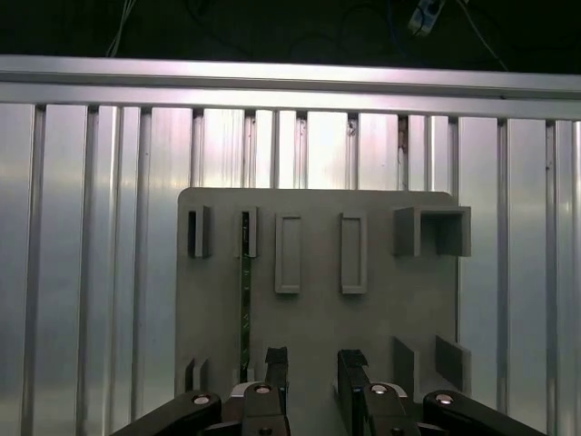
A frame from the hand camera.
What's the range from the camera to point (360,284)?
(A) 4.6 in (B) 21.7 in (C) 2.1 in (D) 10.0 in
D

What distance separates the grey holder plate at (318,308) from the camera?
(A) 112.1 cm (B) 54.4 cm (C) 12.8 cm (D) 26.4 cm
D

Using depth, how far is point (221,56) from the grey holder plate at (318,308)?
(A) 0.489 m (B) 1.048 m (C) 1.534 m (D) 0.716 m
B

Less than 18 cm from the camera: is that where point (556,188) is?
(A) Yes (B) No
B

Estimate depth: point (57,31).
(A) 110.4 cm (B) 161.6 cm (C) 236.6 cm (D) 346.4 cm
A

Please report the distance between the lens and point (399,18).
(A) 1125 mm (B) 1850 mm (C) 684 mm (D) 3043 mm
A

